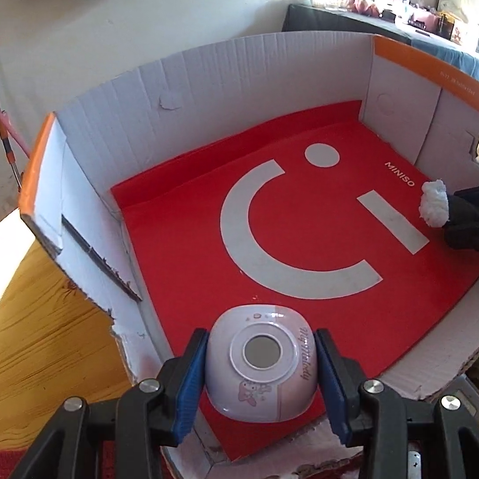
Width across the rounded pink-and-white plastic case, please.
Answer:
4.2cm
